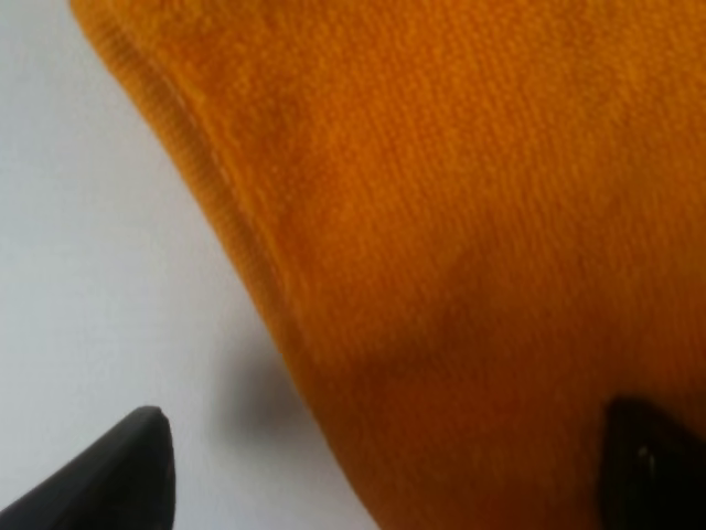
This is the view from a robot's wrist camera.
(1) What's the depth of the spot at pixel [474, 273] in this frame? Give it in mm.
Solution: 108 mm.
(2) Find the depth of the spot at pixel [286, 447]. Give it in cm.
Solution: 13.7 cm.
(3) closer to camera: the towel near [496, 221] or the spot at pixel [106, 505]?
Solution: The spot at pixel [106, 505].
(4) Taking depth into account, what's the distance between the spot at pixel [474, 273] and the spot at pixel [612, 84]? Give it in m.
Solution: 0.036 m.
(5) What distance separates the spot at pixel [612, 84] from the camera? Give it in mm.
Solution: 104 mm.
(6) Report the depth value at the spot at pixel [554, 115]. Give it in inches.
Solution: 4.1 in.
